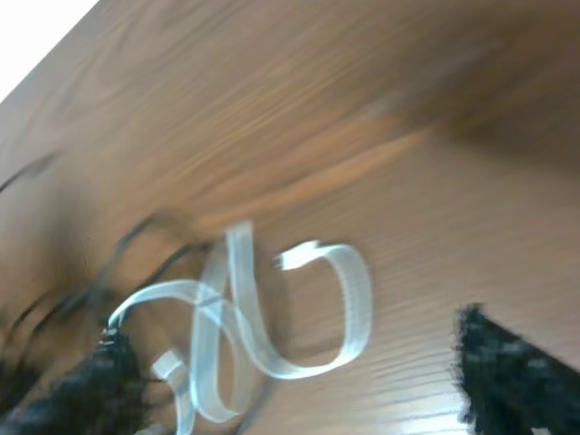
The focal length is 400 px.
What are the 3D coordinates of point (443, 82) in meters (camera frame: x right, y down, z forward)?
(0.099, -0.087, 0.258)

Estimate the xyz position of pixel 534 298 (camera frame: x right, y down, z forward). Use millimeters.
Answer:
(136, 45, 222)

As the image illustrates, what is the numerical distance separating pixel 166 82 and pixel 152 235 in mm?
152

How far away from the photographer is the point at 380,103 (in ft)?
0.92

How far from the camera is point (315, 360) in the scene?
0.937ft

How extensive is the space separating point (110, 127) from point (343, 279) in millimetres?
313

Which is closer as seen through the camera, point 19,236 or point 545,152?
point 545,152

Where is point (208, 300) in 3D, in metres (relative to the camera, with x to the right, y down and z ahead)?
(-0.069, 0.071, 0.341)

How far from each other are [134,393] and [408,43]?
268 millimetres

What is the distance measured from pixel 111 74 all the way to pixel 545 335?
0.46 m

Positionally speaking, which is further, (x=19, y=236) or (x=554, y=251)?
(x=19, y=236)

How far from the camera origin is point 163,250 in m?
0.37

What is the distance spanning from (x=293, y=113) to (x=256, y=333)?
175 mm

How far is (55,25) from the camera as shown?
48.7 centimetres

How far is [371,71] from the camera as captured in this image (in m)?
0.28

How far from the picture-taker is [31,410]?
63 mm

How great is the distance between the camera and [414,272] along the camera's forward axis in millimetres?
256

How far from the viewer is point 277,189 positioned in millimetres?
316

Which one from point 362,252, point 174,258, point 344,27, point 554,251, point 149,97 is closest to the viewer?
point 554,251

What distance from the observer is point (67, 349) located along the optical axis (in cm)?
43.7

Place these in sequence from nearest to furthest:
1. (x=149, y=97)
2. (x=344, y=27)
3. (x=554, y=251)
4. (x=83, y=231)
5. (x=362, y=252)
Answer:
(x=554, y=251) → (x=362, y=252) → (x=344, y=27) → (x=149, y=97) → (x=83, y=231)

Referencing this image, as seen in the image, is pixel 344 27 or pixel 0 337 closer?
pixel 344 27

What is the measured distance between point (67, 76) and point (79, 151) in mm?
108
